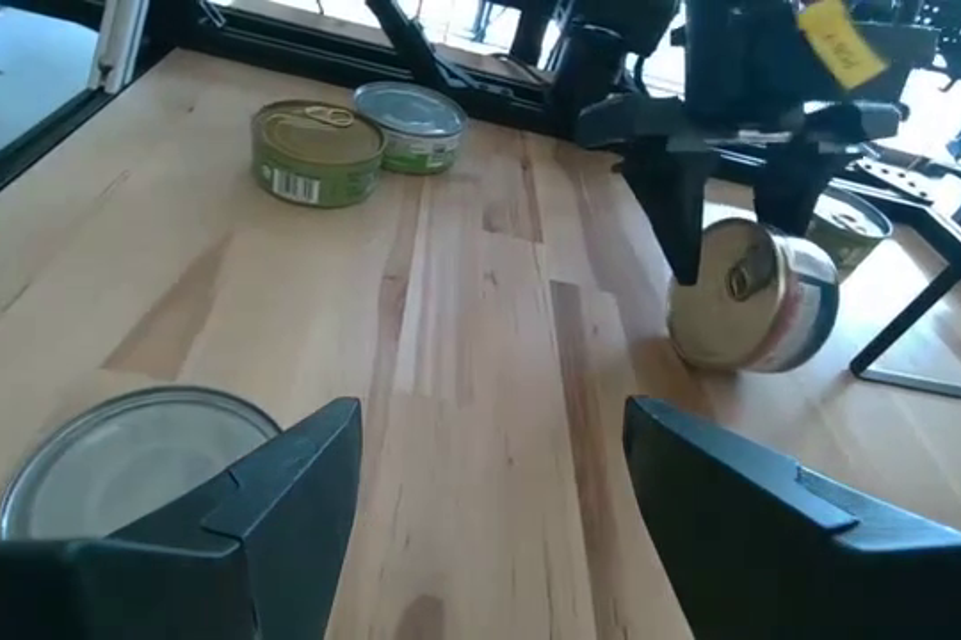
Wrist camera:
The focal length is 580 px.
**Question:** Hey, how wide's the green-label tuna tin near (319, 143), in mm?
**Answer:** Best guess: 79 millimeters.

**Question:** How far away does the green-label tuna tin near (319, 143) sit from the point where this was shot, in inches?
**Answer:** About 14.4 inches.

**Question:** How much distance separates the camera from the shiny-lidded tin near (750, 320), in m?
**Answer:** The shiny-lidded tin near (750, 320) sits about 0.297 meters away.

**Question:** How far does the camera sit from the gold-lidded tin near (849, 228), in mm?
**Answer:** 463 millimeters or so.

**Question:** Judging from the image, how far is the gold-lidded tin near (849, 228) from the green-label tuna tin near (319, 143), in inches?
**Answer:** Roughly 16.4 inches.

